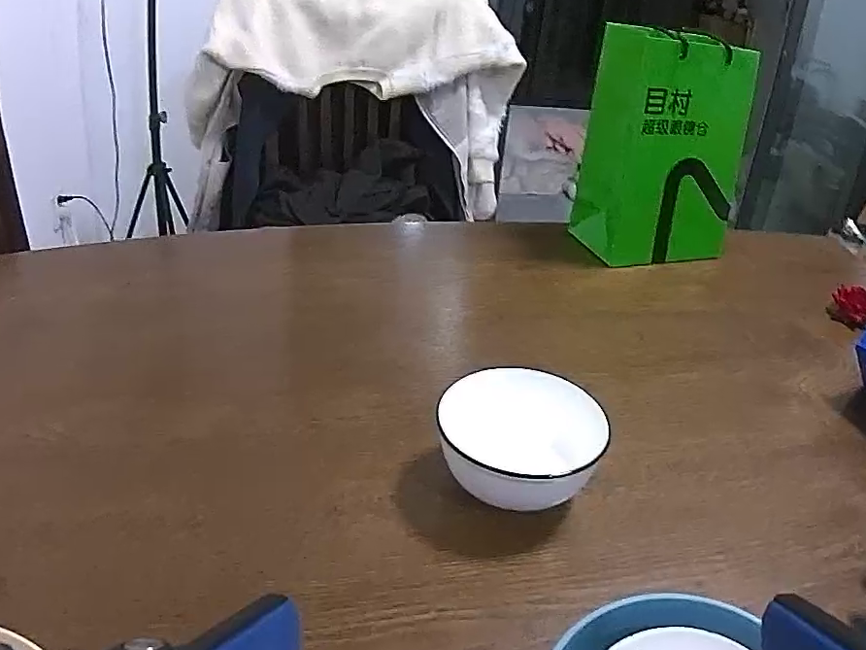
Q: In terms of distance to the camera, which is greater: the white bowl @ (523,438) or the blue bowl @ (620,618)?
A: The white bowl
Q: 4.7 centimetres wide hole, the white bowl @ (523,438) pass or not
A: No
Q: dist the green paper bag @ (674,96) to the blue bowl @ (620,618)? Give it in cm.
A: ~59.2 centimetres
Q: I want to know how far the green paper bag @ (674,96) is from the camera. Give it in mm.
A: ~722 millimetres
